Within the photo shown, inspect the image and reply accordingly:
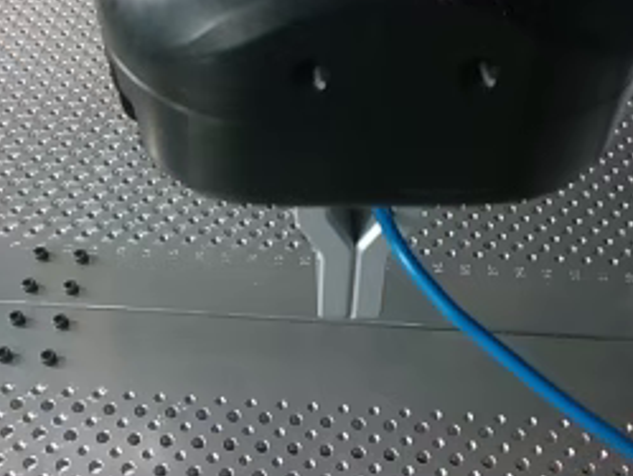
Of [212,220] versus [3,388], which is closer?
[3,388]

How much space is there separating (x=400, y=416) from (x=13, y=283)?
11.43 inches

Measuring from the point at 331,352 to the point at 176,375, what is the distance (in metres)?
0.105

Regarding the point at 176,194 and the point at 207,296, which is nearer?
the point at 207,296

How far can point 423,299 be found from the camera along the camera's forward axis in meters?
0.557

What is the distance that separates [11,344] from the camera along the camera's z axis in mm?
516

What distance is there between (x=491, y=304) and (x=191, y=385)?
0.723ft

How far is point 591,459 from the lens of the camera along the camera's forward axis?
479mm

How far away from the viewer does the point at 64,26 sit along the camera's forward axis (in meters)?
0.773

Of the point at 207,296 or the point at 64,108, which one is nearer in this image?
the point at 207,296

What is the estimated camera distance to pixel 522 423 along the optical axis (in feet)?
1.618

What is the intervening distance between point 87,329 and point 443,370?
9.65 inches

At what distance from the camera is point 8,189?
24.24 inches

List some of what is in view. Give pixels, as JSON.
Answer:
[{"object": "blue cable", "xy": [504, 365]}]

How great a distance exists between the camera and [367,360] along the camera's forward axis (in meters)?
0.520

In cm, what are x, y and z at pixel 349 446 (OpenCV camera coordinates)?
(2.1, 13.0, 47.7)

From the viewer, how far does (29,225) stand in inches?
23.26

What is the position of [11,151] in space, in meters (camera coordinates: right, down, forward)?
(-0.257, -0.073, 0.647)
